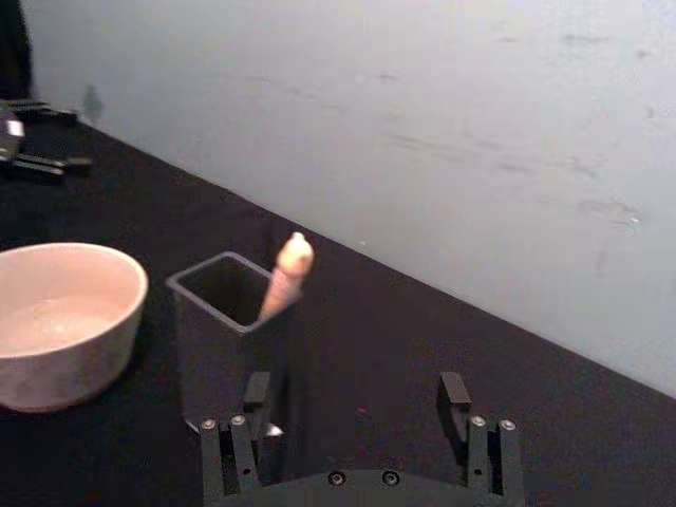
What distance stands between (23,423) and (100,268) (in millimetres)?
123

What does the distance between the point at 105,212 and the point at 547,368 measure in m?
0.547

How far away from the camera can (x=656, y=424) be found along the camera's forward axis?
1.205ft

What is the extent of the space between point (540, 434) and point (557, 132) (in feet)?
0.882

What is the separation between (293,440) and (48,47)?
90.0cm

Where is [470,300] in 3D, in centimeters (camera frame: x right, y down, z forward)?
(16.0, 5.5, 49.3)

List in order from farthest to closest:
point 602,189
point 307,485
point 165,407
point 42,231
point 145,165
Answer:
point 145,165, point 42,231, point 602,189, point 165,407, point 307,485

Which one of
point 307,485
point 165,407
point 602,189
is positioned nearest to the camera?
point 307,485

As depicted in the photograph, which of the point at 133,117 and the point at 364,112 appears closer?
the point at 364,112

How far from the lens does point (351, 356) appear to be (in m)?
0.383

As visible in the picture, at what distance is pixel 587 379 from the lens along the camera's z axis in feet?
1.322

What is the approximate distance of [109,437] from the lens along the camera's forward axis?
0.279m

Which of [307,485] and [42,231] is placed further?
[42,231]

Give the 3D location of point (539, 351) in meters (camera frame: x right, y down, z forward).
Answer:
(0.211, 0.101, 0.428)

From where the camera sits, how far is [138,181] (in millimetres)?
630

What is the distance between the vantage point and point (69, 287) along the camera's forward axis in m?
0.349

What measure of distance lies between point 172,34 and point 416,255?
1.579 feet

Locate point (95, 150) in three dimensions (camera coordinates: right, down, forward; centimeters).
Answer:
(-41.4, -17.8, 71.2)

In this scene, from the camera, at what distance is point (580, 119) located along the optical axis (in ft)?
1.218

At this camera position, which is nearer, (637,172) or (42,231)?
(637,172)

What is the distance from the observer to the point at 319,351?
1.254 feet

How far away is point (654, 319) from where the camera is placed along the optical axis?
15.47 inches

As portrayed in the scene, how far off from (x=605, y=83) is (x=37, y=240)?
0.586 meters
